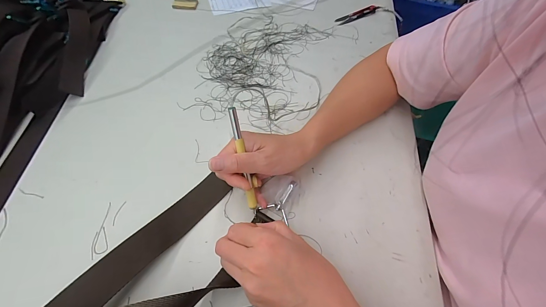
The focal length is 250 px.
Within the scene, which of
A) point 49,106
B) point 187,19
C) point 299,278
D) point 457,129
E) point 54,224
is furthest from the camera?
point 187,19

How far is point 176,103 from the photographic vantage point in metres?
0.434

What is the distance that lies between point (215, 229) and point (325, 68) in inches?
13.90

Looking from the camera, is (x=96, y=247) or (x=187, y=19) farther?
(x=187, y=19)

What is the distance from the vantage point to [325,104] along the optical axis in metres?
0.368

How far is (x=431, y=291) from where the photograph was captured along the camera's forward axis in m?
0.275

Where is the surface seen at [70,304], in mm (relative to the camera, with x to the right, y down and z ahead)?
(-195, 145, 244)

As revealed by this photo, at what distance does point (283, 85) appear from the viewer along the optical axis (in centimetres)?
45.6

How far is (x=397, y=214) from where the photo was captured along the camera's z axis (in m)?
0.323

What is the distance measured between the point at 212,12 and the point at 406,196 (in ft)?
1.841

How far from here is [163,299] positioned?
0.710 feet

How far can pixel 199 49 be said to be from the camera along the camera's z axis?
0.515 m

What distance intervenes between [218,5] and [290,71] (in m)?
0.293

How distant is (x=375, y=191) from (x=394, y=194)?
0.93 inches

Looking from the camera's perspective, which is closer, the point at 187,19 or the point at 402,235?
the point at 402,235

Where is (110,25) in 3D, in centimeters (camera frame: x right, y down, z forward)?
(-35.0, -27.5, 54.5)

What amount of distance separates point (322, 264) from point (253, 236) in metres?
0.069

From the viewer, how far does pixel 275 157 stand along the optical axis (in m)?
0.293

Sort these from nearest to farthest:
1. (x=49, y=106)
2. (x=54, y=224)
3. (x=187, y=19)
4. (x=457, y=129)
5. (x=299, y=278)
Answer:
(x=299, y=278), (x=457, y=129), (x=54, y=224), (x=49, y=106), (x=187, y=19)

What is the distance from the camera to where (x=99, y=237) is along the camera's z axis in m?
0.311

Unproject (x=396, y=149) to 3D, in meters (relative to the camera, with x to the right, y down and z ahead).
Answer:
(0.185, -0.007, 0.380)

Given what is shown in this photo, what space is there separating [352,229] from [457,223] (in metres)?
0.110

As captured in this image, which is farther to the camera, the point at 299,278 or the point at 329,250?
the point at 329,250
